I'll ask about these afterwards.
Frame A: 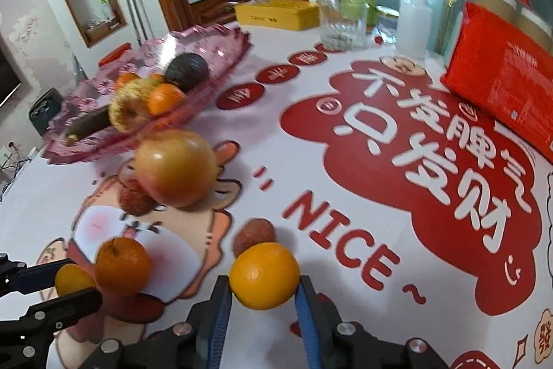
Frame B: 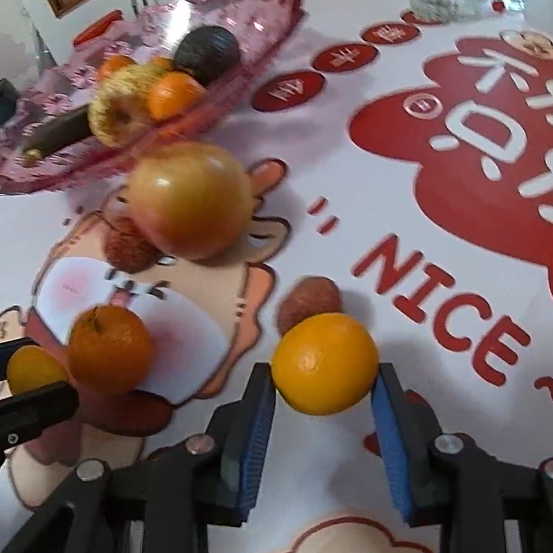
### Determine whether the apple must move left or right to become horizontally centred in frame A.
Right.

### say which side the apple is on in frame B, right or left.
Left.

